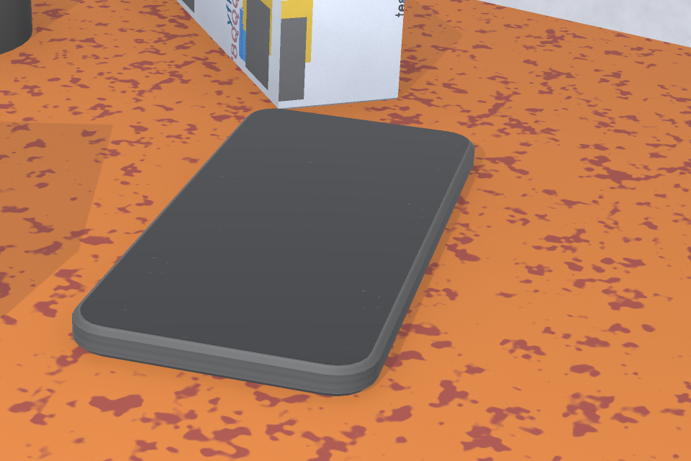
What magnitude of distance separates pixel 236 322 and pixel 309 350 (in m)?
0.021

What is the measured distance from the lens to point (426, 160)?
1.452 ft

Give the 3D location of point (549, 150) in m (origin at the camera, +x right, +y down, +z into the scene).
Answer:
(0.067, -0.026, 0.477)

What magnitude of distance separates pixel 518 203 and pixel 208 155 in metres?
0.100

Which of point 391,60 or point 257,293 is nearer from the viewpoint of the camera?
point 257,293

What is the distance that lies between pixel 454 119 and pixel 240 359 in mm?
189

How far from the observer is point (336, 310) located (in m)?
0.353

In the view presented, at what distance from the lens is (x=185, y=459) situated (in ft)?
1.010

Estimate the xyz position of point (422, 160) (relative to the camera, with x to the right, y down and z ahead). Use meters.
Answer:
(0.024, -0.021, 0.443)

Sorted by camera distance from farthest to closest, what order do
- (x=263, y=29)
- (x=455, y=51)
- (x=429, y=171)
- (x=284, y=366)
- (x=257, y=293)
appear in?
(x=455, y=51) > (x=263, y=29) > (x=429, y=171) > (x=257, y=293) > (x=284, y=366)

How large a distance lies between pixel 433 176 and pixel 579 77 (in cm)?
13.5

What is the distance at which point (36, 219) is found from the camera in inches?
16.17

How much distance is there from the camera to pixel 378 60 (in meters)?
0.504

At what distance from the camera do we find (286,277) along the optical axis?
14.49 inches

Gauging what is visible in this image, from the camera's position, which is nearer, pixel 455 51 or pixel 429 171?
pixel 429 171

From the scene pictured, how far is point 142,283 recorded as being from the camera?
0.361 m

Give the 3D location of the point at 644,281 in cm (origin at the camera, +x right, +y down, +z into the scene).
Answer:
(8.2, 1.4, 39.4)

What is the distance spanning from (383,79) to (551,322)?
0.162 m

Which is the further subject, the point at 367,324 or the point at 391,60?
the point at 391,60

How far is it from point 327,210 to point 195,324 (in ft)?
0.245

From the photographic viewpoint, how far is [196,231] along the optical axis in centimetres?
39.0

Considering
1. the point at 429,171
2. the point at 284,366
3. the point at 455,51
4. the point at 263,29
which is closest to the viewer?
the point at 284,366

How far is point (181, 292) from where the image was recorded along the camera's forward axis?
1.174 feet
